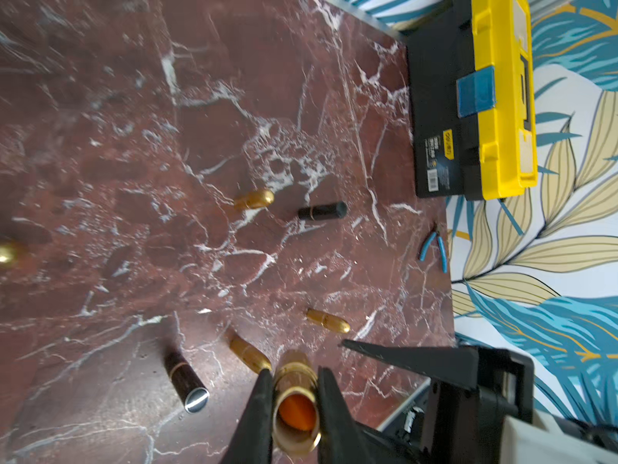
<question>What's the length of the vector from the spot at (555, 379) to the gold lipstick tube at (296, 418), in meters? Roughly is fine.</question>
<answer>About 0.83 meters.</answer>
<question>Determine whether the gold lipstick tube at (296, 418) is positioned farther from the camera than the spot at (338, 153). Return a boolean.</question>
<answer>False</answer>
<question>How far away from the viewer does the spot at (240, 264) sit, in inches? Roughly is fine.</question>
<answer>About 13 inches.</answer>
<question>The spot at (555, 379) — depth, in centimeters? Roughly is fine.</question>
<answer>About 63 centimeters.</answer>
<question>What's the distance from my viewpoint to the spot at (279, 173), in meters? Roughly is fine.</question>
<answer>About 0.36 meters.</answer>
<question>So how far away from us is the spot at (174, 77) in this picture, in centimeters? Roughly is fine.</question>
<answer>About 27 centimeters.</answer>
